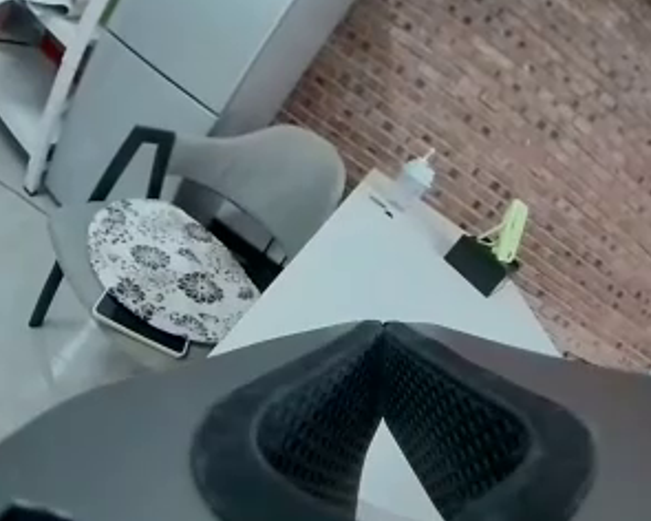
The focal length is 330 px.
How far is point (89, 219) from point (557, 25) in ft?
5.859

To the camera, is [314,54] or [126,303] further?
[314,54]

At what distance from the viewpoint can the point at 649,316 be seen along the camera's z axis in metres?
1.455

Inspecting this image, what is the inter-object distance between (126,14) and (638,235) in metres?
2.379

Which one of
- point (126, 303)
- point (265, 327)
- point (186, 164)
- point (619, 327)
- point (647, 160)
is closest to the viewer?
point (265, 327)

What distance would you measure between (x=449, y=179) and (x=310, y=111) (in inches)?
27.37

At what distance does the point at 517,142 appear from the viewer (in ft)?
4.084

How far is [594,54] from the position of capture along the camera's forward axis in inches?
39.20

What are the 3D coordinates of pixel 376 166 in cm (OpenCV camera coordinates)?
(21.9, -40.6, 141.0)

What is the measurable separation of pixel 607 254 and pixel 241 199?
1.715 metres

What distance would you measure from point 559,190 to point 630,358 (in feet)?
4.065

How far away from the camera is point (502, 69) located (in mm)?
1128

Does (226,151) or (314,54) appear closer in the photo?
(226,151)

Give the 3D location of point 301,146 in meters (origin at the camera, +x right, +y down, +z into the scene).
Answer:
(-0.068, -0.290, 0.834)

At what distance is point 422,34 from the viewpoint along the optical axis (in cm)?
113.6

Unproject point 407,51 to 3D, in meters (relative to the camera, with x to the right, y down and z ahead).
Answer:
(0.331, -0.867, 1.181)

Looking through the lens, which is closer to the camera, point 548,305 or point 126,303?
point 126,303

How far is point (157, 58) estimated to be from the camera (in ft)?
2.678

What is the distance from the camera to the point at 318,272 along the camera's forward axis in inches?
16.86

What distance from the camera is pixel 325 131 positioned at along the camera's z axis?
1.388 m

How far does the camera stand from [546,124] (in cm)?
118.4

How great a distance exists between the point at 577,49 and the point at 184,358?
5.771ft

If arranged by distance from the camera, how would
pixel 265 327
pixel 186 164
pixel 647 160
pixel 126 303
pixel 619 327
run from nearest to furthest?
1. pixel 265 327
2. pixel 126 303
3. pixel 186 164
4. pixel 647 160
5. pixel 619 327
